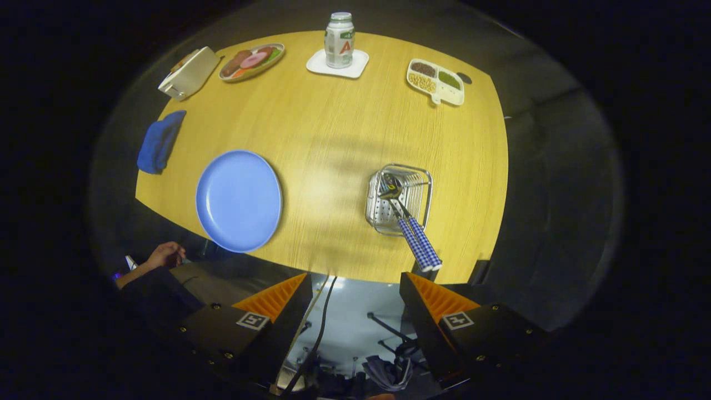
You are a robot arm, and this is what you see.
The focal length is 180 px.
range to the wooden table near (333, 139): 0.355 metres.
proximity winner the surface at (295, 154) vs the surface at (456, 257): The surface at (295, 154).
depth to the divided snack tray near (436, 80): 0.355 metres.
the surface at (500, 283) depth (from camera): 0.431 metres.
